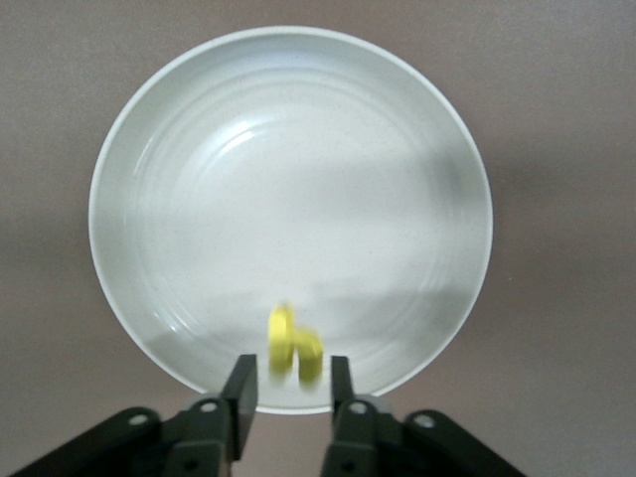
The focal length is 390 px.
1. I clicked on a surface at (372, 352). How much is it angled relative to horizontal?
26 degrees
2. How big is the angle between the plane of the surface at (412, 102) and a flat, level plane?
36 degrees
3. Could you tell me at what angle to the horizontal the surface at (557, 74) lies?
0 degrees
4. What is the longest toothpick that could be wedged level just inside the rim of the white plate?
0.192 m
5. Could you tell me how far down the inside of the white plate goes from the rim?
0.021 m
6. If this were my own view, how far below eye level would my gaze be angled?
74 degrees
